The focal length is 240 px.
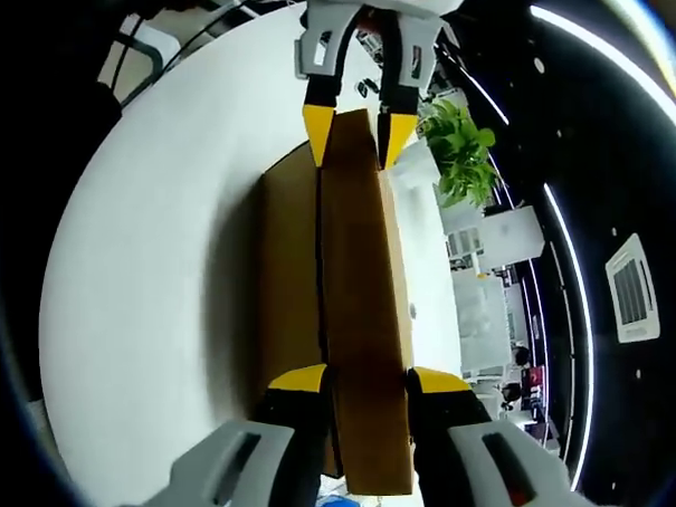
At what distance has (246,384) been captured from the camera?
0.188m

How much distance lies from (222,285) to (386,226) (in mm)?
161

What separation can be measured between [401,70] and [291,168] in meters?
0.144

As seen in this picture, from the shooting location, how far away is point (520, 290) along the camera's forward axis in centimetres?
424.5

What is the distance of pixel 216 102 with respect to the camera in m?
0.229

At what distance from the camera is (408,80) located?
0.430 ft

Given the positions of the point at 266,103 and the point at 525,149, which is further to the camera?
the point at 525,149

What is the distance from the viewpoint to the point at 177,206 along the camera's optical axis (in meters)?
0.180

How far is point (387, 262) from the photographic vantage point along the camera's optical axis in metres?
0.122

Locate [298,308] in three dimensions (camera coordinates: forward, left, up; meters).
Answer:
(0.155, 0.027, -0.037)

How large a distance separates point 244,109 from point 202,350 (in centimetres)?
30.0

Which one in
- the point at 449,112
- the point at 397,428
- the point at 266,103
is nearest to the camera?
the point at 397,428

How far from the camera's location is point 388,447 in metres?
0.087

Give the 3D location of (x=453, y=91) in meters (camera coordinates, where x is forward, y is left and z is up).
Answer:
(4.201, -2.646, 4.012)

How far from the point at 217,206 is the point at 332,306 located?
171 mm

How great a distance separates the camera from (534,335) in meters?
3.704

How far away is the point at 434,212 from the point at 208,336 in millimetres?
1102

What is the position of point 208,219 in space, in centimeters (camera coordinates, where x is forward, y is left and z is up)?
(20.6, 12.9, 3.4)

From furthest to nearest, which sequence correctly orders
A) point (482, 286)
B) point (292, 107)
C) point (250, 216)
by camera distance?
point (482, 286), point (292, 107), point (250, 216)

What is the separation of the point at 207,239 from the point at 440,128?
66.2 centimetres

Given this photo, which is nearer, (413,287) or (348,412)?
(348,412)

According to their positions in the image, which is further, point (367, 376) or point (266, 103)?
point (266, 103)

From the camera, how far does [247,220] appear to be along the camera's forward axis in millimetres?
246
